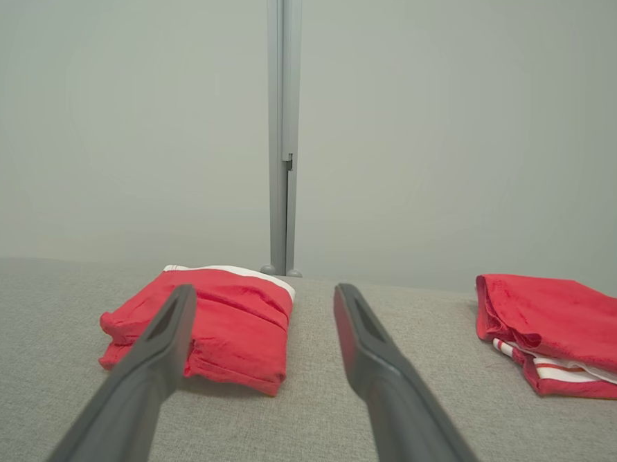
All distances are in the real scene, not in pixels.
What's the length of the vector from point <367, 237> to point <582, 167>? Roughly is fine. Tell me briefly. -> distance from point <367, 237> to point <582, 167> is roughly 39cm
How far away does point <367, 237> sit from the point where this was shot? Roughly is fine. Answer in a sentence. -> Relative to the camera, point <367, 237> sits at a depth of 76cm.
Judging from the image, how far is point <413, 428> from point <171, 191>? Roughly is fine. Answer in a sentence. -> The actual distance between point <413, 428> and point <171, 191> is close to 82cm.
Quick one: depth of point <546, 185>? Roughly is fine. Tell me briefly. -> Looking through the camera, point <546, 185> is about 70cm away.
What's the length of the vector from point <197, 209> to point <93, 95>? Roughly is fine. Answer in a sentence. -> The vector from point <197, 209> to point <93, 95> has a length of 34cm.
From this vantage point, how far off is point <413, 428>? Roughly is fine. Tell me briefly. -> Along the camera's viewing axis, point <413, 428> is 6cm out.
